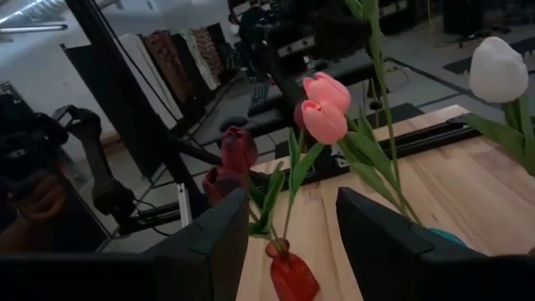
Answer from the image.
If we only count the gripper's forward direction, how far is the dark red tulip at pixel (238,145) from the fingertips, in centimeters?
12.3 cm.
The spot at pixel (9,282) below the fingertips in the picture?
Yes.
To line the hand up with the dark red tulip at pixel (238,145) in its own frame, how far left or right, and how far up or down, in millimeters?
38 mm to the left, then 21 mm down.
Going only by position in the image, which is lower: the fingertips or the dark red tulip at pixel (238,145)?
The fingertips.
